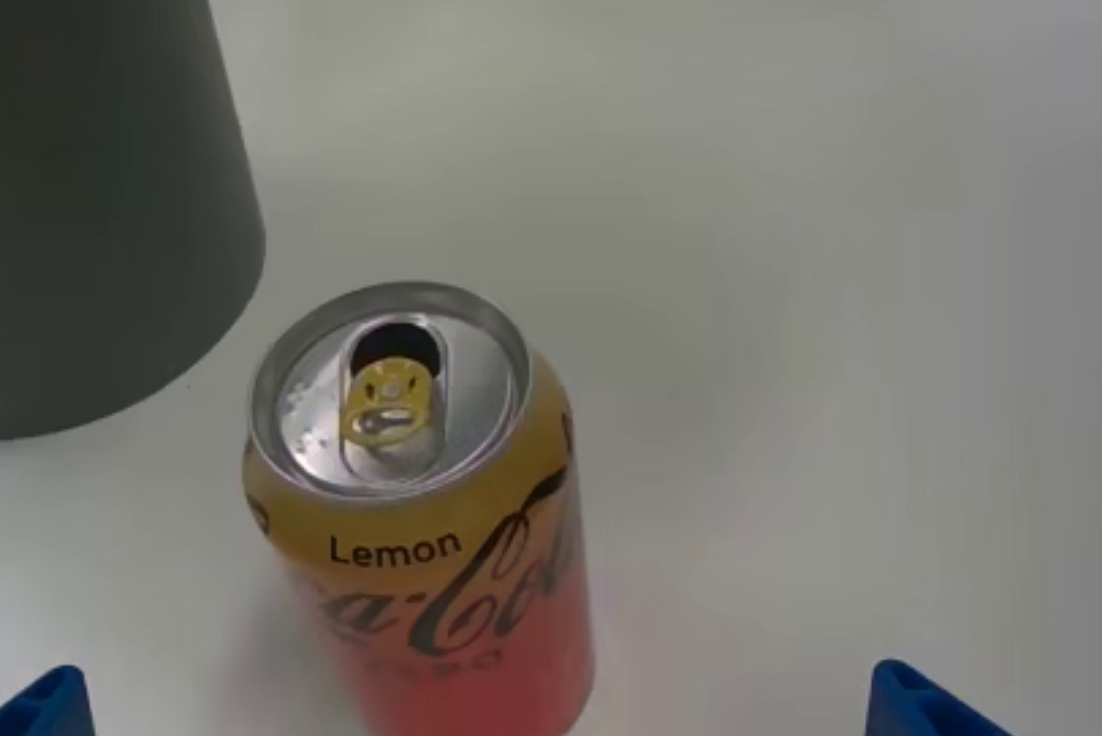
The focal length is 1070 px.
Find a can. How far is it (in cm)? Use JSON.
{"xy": [424, 490], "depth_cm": 18.8}
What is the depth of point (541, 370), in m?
0.208
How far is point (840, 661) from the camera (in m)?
0.286
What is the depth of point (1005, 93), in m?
0.428
